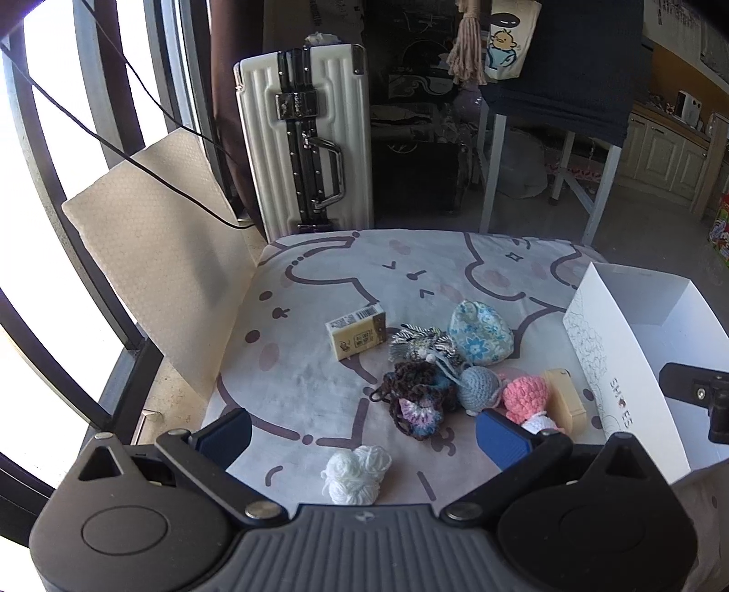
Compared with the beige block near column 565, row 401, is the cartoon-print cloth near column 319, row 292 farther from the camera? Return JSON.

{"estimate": true}

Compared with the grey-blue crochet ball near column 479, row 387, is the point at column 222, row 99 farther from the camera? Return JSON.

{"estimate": true}

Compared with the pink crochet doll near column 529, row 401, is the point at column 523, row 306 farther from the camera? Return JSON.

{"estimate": true}

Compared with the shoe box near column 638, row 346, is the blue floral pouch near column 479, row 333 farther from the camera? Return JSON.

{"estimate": true}

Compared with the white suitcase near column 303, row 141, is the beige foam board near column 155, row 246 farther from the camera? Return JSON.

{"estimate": false}

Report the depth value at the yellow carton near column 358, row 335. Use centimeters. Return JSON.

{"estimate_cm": 42.9}

